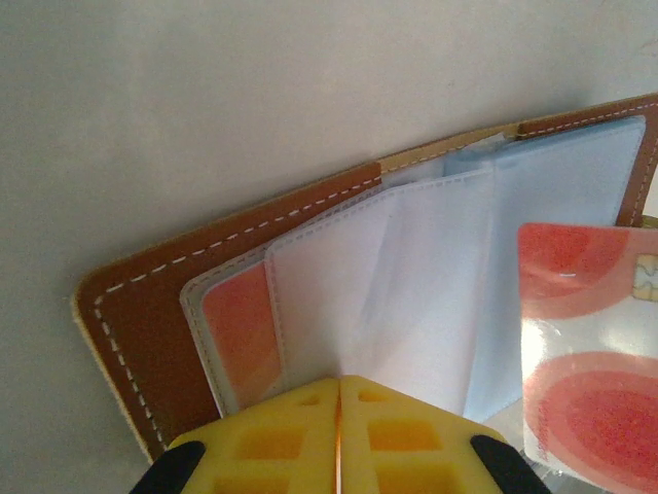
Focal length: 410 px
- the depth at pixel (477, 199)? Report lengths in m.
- Roughly 0.090 m from the viewpoint.
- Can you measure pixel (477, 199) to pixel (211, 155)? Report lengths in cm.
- About 5.9 cm apart.
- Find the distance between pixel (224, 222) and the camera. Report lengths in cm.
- I'd estimate 6.4 cm.
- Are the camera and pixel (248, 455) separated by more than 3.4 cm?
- Yes
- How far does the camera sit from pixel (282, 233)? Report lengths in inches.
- Approximately 2.7 in.
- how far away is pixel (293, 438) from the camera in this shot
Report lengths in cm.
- Around 7.0 cm.
